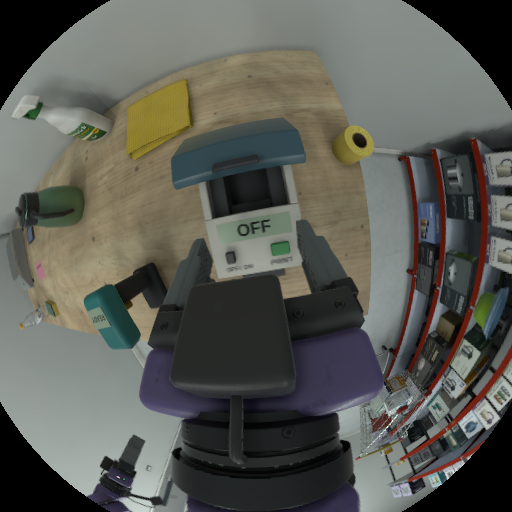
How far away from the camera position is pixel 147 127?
0.248 m

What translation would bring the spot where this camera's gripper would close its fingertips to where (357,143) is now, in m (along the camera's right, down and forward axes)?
(0.180, -0.182, 0.071)

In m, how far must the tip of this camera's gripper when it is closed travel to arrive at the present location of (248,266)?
0.093

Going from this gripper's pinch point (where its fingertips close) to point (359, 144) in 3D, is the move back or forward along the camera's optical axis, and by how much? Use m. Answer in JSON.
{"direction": "forward", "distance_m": 0.068}

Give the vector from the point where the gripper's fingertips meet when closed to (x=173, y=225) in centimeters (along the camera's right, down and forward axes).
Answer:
(-15.2, -4.5, 14.9)

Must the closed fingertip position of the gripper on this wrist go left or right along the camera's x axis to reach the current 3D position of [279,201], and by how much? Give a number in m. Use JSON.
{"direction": "right", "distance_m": 0.037}

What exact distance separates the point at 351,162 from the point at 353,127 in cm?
6.7

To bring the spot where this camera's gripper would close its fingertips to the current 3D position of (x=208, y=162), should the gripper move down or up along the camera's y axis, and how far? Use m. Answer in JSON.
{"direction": "up", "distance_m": 0.071}

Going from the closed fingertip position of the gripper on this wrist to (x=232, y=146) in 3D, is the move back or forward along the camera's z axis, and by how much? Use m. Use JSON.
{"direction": "back", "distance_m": 0.020}

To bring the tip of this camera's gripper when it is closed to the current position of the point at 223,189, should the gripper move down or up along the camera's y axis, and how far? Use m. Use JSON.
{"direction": "up", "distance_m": 0.083}

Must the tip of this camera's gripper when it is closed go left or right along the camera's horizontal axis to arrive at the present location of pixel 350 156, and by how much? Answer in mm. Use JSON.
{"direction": "right", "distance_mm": 158}

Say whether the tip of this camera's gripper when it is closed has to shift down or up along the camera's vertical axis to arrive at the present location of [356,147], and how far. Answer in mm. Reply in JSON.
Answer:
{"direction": "up", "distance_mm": 156}

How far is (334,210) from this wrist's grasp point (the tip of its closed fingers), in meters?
0.208

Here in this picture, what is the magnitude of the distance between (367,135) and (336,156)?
7.2 cm

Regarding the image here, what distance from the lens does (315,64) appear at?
209 mm

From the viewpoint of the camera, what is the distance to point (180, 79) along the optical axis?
227 mm

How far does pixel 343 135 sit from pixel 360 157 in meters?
0.044

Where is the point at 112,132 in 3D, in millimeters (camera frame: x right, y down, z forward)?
(-352, -303, 256)

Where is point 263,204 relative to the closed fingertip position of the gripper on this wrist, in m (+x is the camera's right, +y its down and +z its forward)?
(0.015, -0.064, 0.098)

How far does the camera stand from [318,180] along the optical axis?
279 mm
